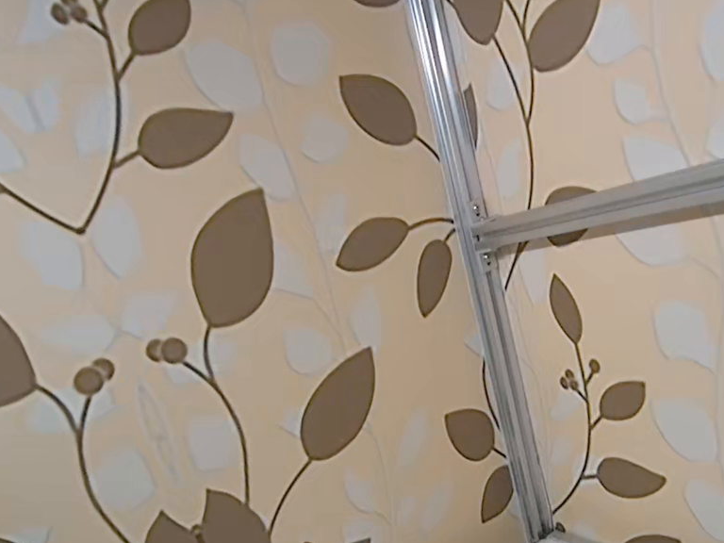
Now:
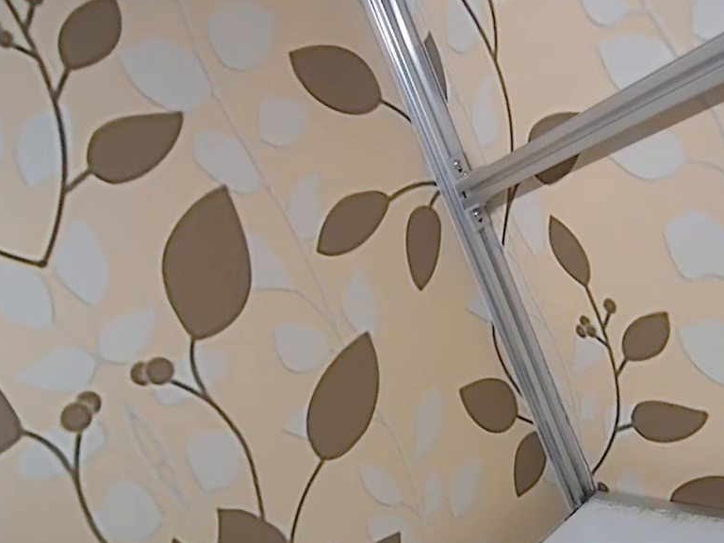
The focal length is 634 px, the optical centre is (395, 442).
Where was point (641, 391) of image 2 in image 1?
[610, 447]
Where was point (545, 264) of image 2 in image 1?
[541, 316]
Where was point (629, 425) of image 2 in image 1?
[594, 476]
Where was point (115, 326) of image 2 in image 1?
[139, 302]
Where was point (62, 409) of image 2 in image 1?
[77, 371]
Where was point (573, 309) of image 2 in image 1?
[560, 362]
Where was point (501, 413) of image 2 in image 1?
[478, 443]
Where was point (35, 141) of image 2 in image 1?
[92, 115]
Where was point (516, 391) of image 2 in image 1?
[495, 425]
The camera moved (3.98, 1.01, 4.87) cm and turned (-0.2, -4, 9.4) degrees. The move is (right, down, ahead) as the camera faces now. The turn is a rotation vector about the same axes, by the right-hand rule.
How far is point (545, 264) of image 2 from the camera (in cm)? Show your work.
Same point in image 1: (541, 316)
Lens distortion: small, but non-square pixels can throw off triangulation
Depth by eye ~ 77.8 cm
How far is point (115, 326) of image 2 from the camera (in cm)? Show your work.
Same point in image 1: (139, 302)
Lens distortion: small, but non-square pixels can throw off triangulation
Depth by eye ~ 64.4 cm
